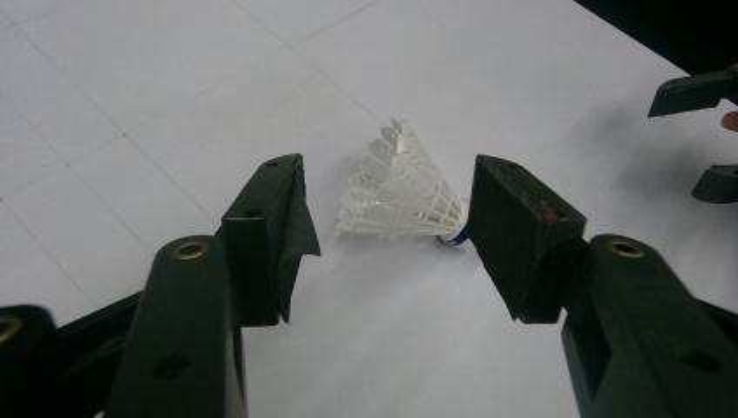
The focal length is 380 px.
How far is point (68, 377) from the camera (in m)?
0.062
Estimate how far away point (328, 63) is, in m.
0.261
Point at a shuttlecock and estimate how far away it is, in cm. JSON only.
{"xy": [401, 199], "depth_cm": 16.7}
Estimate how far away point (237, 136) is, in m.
0.217
